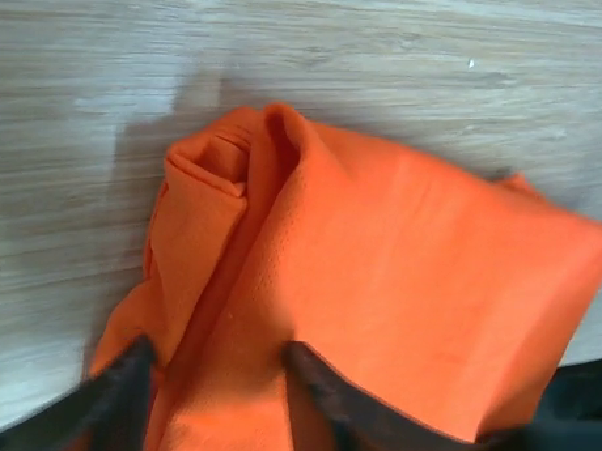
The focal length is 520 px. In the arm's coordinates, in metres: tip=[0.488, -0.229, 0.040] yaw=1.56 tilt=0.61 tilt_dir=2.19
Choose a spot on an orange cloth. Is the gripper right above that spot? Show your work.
Orange cloth: at (442, 284)
Spot straight below the gripper: (221, 342)
Error right in the picture: about 0.093 m
Error up in the picture: about -0.006 m, ignoring height (the point only appears above the landing spot because of the viewpoint)
Picture right, in the arm's axes = (cos(yaw), sin(yaw)) = (cos(1.56), sin(1.56)) = (0.011, 1.000)
Picture up, in the arm's axes = (-sin(yaw), cos(yaw)) = (-1.000, 0.011)
Move = error right * picture right + error up * picture up = 0.093 * (0.011, 1.000) + (-0.006) * (-1.000, 0.011) = (0.007, 0.093) m
Goal = tip + move = (0.488, -0.229) + (0.007, 0.093) = (0.495, -0.136) m
Distance to move = sqrt(0.007^2 + 0.093^2) = 0.093 m
Lined up (within 0.02 m)? 0.093 >= 0.02, so no
